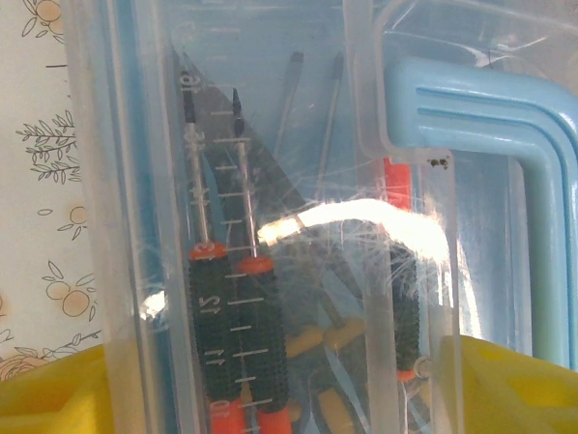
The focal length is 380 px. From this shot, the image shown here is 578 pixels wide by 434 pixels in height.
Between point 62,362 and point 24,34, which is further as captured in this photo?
point 24,34

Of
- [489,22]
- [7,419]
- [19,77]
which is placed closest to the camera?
[7,419]

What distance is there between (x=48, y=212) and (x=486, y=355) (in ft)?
0.605

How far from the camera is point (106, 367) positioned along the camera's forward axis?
0.251ft

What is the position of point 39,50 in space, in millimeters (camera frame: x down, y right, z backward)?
(-76, -115, -172)

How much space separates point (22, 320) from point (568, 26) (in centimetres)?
37.5

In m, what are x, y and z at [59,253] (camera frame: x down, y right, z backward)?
(0.017, -0.109, -0.176)

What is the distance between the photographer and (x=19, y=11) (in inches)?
6.66

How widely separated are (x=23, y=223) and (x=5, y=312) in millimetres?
42

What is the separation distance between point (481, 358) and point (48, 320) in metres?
0.184

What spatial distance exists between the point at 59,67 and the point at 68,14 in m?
0.025

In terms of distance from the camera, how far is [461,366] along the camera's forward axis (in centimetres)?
8.0

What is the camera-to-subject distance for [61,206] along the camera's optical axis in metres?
0.176

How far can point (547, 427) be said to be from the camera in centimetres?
5.6

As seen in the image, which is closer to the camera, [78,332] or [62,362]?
[62,362]

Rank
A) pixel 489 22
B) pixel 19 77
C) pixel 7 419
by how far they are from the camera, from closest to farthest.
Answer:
pixel 7 419 < pixel 19 77 < pixel 489 22

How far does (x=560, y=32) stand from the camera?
10.22 inches

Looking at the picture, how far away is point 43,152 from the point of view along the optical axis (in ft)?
0.568

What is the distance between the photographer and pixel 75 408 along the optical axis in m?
0.064

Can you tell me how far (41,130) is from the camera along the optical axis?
0.567ft

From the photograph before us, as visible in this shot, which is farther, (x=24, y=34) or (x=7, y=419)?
(x=24, y=34)

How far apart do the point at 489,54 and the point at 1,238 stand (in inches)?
11.83

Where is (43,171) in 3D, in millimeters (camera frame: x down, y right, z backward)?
(-21, -114, -173)
